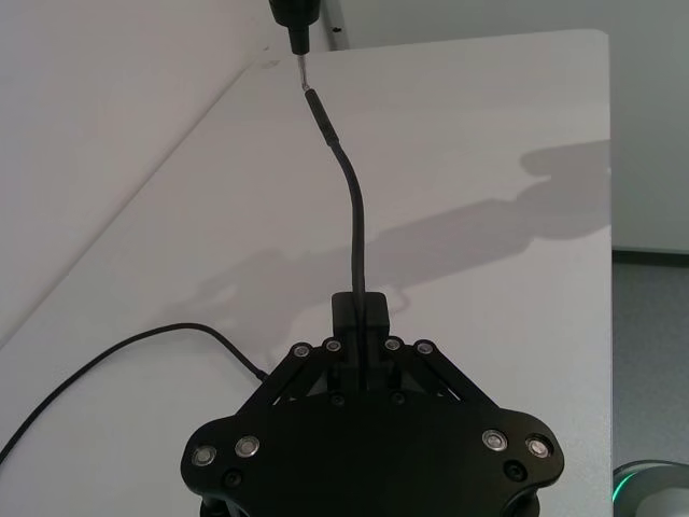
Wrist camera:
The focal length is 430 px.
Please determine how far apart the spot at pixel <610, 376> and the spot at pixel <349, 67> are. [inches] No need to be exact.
about 22 in
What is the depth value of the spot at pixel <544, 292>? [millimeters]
about 305 mm
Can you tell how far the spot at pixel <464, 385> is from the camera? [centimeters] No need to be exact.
about 14 cm
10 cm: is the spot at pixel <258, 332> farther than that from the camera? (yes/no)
yes
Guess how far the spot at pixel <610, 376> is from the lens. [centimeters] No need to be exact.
about 26 cm
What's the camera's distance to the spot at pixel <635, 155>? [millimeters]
about 967 mm
